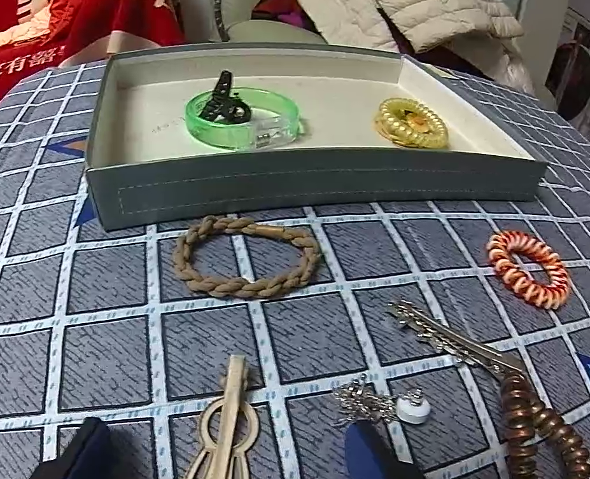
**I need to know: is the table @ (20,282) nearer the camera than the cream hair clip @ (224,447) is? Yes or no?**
no

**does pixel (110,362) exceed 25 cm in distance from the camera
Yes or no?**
no

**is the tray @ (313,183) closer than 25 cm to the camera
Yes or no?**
yes

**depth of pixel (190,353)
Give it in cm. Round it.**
Roughly 13 cm from the viewpoint.

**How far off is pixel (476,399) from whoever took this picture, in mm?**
Its depth is about 134 mm.

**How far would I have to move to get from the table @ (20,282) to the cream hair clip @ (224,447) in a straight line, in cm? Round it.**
Looks like 12 cm.

